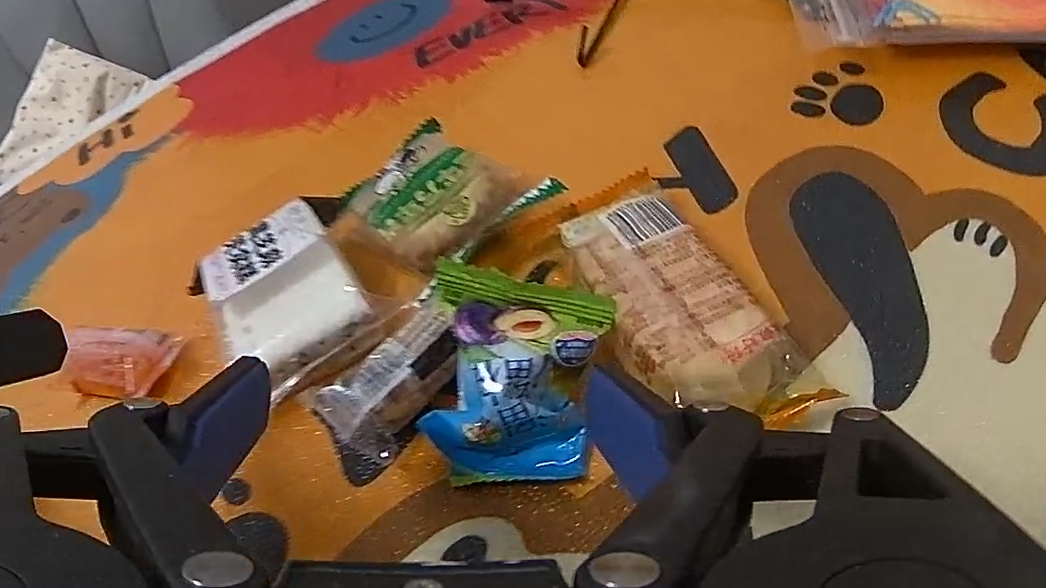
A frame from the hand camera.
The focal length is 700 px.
If the items were listed from top to bottom as they appear in the image, would the white cake pack at (288, 293) come before the dark wrapped bar at (390, 390)?
yes
In a swap of the green-labelled pack at (437, 195) and the beige cracker pack at (683, 297), is the beige cracker pack at (683, 297)'s trip across the image toward the left or right?
left
If the image is turned a quarter turn clockwise, does the beige cracker pack at (683, 297) end up lower or higher than the dark wrapped bar at (390, 390)?
lower
If the image were rotated a full 360 degrees, which side would the white cake pack at (288, 293) be on, right or left?
left
